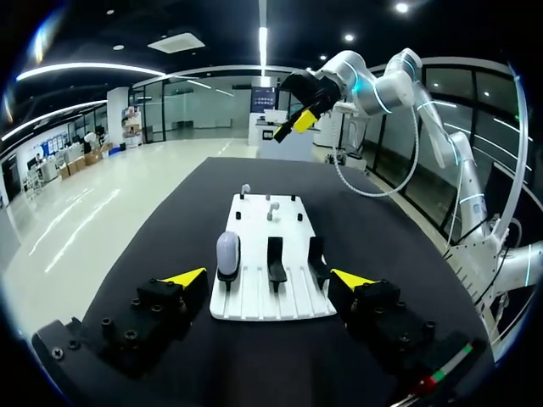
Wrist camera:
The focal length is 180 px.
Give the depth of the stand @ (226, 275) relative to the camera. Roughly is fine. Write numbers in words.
nineteen centimetres
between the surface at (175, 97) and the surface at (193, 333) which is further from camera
the surface at (175, 97)
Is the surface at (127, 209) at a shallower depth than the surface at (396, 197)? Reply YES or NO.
YES
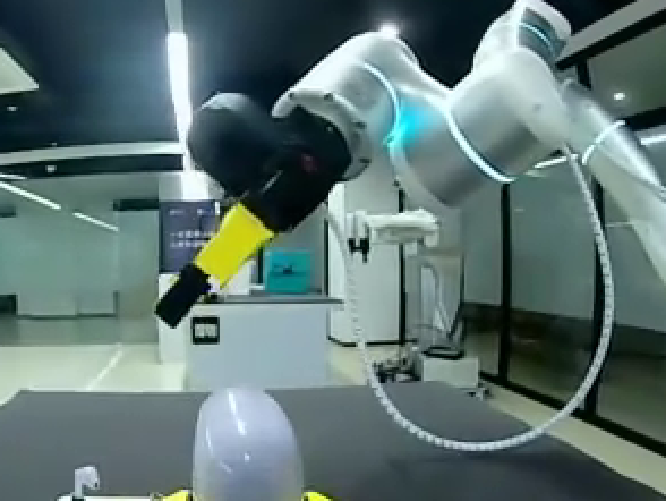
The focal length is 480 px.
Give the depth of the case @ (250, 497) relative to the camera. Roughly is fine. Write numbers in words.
nine centimetres
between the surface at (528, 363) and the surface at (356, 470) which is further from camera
the surface at (528, 363)
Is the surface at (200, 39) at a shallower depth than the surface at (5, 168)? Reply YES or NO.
YES
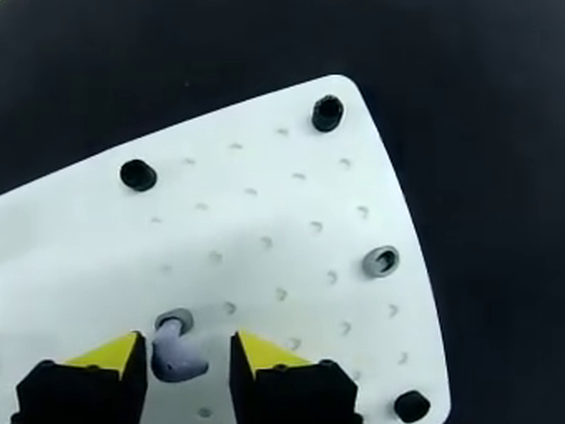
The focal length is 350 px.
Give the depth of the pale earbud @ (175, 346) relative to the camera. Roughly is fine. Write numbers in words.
ten centimetres
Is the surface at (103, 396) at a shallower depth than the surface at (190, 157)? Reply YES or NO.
YES
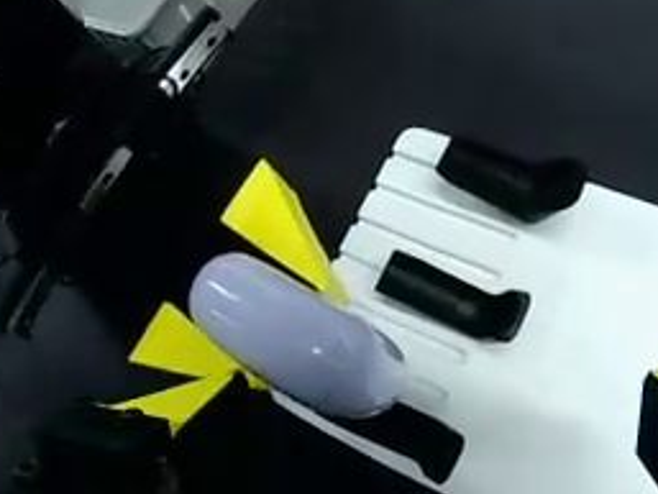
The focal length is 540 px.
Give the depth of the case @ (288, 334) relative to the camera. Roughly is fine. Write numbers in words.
eleven centimetres
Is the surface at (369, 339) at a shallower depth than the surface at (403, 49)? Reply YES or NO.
YES
